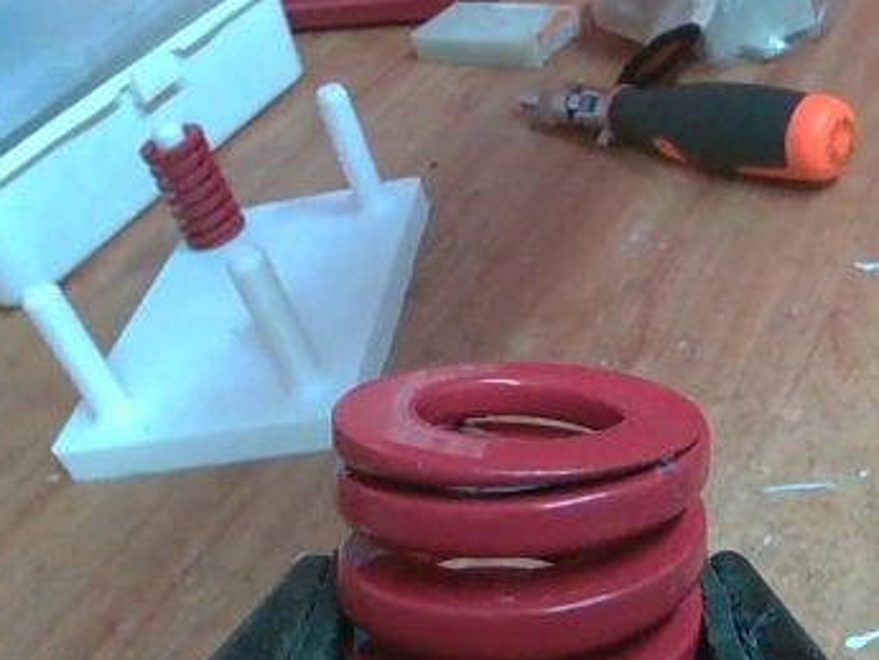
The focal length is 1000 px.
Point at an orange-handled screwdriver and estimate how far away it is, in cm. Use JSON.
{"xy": [717, 126], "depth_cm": 41.0}
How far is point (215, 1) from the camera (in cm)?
57.9
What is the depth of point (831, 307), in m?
0.344
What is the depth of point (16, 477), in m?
0.383
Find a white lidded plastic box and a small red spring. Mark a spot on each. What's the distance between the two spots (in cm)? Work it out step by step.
White lidded plastic box: pixel (19, 115), depth ≈ 47.2 cm
Small red spring: pixel (197, 187), depth ≈ 44.7 cm
Offset across the image ≈ 10.1 cm
Depth offset = 47.2 - 44.7 = 2.5 cm
Total distance = sqrt(offset across the image^2 + depth offset^2) = sqrt(10.1^2 + 2.5^2) = 10.4 cm
